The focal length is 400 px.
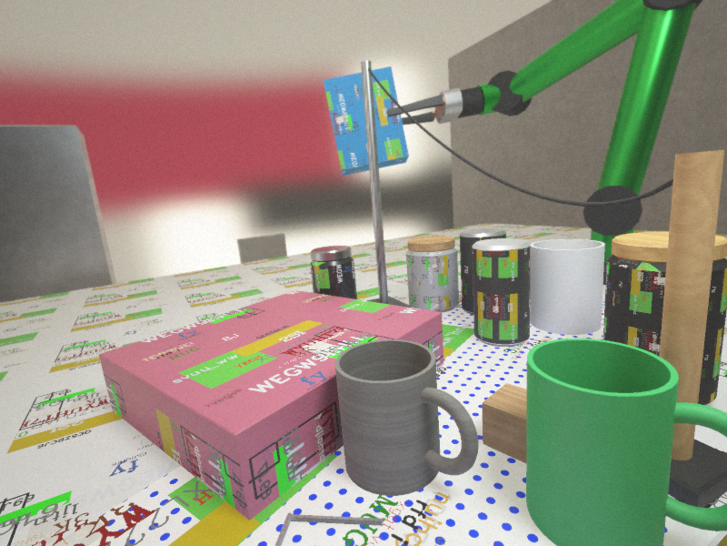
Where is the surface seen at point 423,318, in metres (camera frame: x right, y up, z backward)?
(0.062, -0.048, -0.410)

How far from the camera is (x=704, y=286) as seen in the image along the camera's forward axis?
22.8 cm

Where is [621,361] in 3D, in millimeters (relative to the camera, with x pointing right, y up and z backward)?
(153, -53, -236)

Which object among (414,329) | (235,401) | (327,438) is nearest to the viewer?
(235,401)

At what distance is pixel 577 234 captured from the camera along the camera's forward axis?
124.8cm

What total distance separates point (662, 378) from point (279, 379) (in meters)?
0.243

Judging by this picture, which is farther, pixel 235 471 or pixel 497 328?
pixel 497 328

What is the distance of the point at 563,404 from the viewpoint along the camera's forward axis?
19.7 cm

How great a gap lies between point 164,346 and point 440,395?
0.946ft

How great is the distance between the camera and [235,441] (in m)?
0.239

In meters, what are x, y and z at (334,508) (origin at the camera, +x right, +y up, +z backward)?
(-0.018, -0.152, -0.256)

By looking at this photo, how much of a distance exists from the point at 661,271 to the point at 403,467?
24.4 cm

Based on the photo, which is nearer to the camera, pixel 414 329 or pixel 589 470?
pixel 589 470

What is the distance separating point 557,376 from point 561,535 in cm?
8.6

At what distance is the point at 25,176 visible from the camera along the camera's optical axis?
1110 millimetres

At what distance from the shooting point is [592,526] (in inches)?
7.92

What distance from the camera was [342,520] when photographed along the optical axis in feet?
0.795

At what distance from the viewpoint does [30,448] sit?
1.157 feet

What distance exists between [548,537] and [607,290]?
21.8 cm

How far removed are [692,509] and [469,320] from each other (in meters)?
0.373

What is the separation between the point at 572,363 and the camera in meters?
0.250

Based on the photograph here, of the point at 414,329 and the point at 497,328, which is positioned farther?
the point at 497,328

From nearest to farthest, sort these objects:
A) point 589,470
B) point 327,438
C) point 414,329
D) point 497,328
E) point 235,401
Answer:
point 589,470, point 235,401, point 327,438, point 414,329, point 497,328
